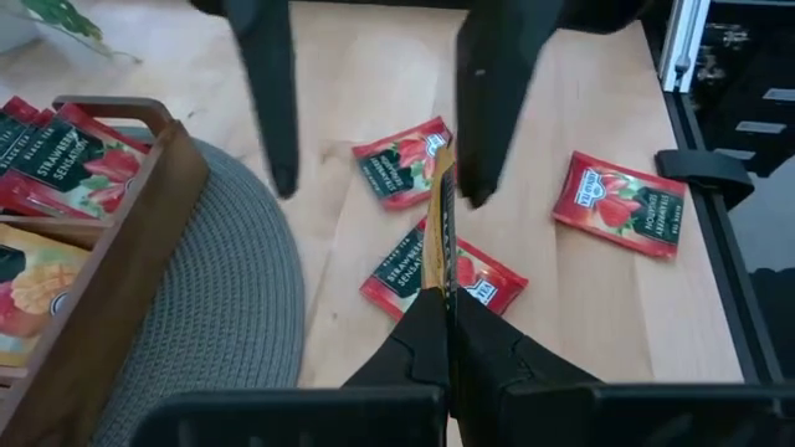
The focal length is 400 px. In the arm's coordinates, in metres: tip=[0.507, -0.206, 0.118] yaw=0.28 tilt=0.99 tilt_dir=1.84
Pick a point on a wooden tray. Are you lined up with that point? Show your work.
Wooden tray: pixel (137, 237)
Going straight down, the gripper lands at: (417, 400)
Offset right in the picture ≈ -0.158 m
Offset up in the picture ≈ 0.080 m
Picture right, in the arm's axes = (cos(yaw), sin(yaw)) = (cos(0.28), sin(0.28)) = (0.961, 0.276)
Picture up, in the arm's axes = (-sin(yaw), cos(yaw)) = (-0.276, 0.961)
Move = offset right · picture right + offset up · picture up = -0.158 · (0.961, 0.276) + 0.080 · (-0.276, 0.961) = (-0.174, 0.033) m
New position = tip + move = (0.507, -0.206) + (-0.174, 0.033) = (0.333, -0.173) m
Length of the move = √((-0.174)² + 0.033²) = 0.177 m
Lined up (within 0.02 m)? 0.177 ≥ 0.02, so no
